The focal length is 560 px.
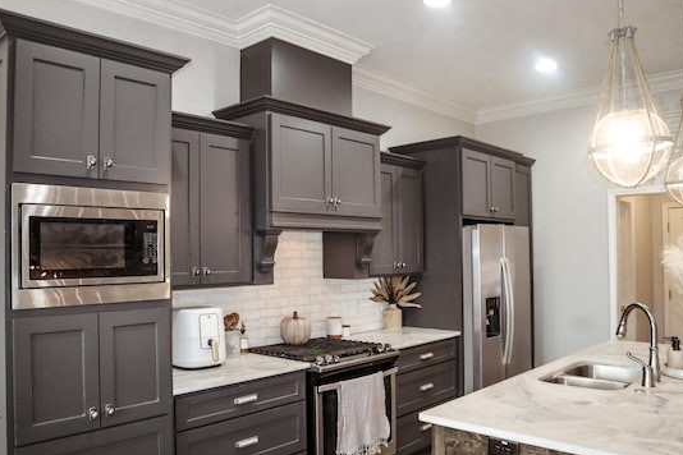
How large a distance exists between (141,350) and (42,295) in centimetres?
48

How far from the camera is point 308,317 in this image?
411 centimetres

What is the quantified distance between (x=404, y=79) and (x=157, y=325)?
10.7 feet

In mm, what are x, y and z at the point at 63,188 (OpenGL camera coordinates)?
(-1114, 156, -2224)

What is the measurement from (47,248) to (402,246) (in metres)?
2.88

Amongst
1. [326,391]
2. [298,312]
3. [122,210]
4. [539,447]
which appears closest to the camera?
[539,447]

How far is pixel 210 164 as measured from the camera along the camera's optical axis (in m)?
3.16

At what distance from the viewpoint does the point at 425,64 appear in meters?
4.54

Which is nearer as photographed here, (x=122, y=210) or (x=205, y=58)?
(x=122, y=210)

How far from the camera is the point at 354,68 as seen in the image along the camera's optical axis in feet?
15.0

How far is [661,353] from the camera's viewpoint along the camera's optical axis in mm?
3519

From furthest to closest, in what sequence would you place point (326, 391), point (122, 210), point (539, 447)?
1. point (326, 391)
2. point (122, 210)
3. point (539, 447)

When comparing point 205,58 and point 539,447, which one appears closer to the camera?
point 539,447

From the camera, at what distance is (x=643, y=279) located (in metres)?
6.58

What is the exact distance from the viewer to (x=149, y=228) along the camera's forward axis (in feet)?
8.16

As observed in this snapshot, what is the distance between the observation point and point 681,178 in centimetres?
349

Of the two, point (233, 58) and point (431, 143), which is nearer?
point (233, 58)

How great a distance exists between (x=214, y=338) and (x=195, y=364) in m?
0.17

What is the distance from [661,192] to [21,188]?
497 centimetres

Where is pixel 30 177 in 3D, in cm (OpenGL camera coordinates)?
(-121, 20, -215)

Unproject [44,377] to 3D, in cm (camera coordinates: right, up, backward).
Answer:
(-116, -59, -215)

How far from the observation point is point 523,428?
6.58 feet

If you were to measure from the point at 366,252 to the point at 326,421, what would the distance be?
1339mm
